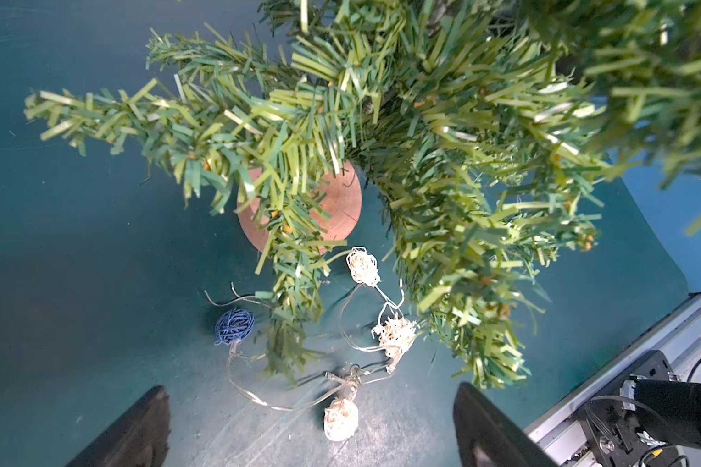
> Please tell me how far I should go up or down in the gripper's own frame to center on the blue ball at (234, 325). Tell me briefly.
It's 3.6 in down.
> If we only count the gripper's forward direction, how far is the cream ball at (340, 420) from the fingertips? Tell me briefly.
Approx. 3.5 in.
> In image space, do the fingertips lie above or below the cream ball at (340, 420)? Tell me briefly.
The fingertips appear above the cream ball at (340, 420) in the shot.
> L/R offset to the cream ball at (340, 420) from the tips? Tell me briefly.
0.9 in right.
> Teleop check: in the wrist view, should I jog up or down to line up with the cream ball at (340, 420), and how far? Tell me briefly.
Shift 6.4 in down to line up.
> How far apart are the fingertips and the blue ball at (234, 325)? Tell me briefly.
Around 6.2 in, I'd say.
